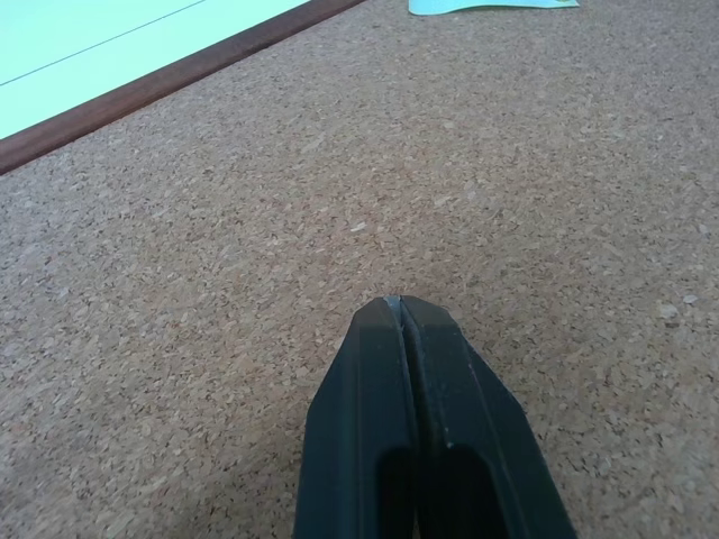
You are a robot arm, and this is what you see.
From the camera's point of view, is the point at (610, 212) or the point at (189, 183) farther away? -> the point at (189, 183)
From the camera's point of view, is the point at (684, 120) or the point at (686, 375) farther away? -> the point at (684, 120)
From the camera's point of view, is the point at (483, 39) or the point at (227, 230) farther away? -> the point at (483, 39)
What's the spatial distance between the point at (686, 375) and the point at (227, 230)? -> ~0.12m
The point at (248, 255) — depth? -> ~0.12m
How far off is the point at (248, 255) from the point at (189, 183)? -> ~0.04m
